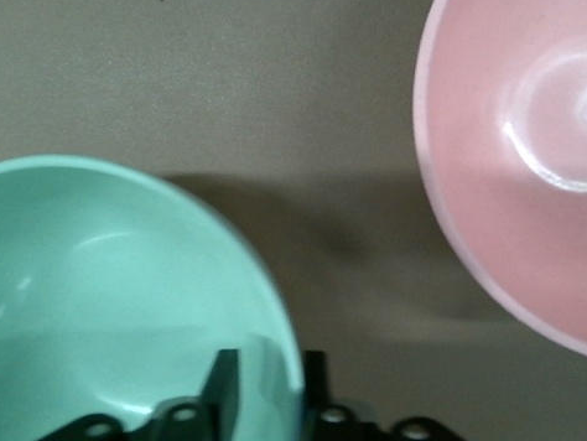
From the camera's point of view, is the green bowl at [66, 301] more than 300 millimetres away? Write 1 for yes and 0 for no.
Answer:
0
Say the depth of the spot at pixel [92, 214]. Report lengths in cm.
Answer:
About 16.6 centimetres.
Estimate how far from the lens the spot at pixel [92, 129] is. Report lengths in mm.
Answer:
About 185 millimetres from the camera.
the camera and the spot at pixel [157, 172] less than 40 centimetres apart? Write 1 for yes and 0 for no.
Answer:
1
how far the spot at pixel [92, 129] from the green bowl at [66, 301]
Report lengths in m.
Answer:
Approximately 0.066 metres.
